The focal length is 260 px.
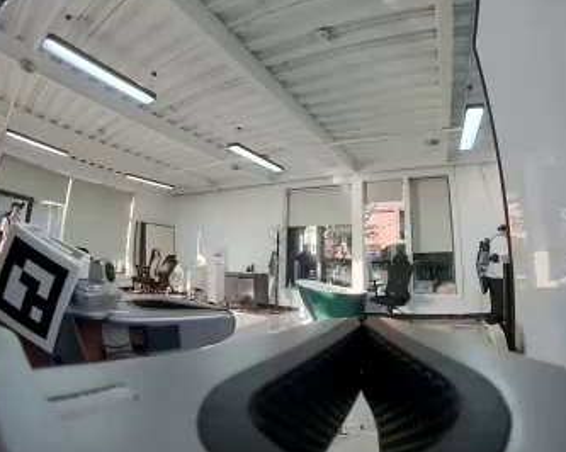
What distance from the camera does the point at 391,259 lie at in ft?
11.62

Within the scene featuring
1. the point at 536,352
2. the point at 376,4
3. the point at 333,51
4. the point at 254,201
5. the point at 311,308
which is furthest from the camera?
the point at 254,201

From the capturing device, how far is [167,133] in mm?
3472

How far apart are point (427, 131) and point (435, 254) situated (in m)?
1.81

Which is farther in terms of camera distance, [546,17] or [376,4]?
[376,4]

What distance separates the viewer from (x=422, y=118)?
2559mm

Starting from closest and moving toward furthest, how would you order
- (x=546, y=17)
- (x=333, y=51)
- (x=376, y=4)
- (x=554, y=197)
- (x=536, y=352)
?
(x=546, y=17), (x=554, y=197), (x=536, y=352), (x=376, y=4), (x=333, y=51)

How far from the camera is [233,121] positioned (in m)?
3.23

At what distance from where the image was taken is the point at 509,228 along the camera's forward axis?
0.40m

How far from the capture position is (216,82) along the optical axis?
97.25 inches

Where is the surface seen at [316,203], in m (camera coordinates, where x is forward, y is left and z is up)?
(4.195, -0.543, 0.371)

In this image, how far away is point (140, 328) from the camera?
18.3 cm

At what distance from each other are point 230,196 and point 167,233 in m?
1.67

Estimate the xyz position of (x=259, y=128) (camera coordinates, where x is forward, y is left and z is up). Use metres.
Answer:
(3.350, 0.355, 1.279)

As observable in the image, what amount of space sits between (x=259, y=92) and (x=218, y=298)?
407.3 centimetres

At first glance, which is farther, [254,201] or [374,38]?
[254,201]

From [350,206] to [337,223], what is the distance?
1.138 ft

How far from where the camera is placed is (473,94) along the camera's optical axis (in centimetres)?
191.3

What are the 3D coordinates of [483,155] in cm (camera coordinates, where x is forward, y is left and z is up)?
(297.7, -296.4, 102.8)

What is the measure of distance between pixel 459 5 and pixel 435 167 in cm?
262.9

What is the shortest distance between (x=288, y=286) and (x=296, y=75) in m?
3.29

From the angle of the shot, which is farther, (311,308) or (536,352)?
(311,308)

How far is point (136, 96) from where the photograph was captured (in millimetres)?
2246
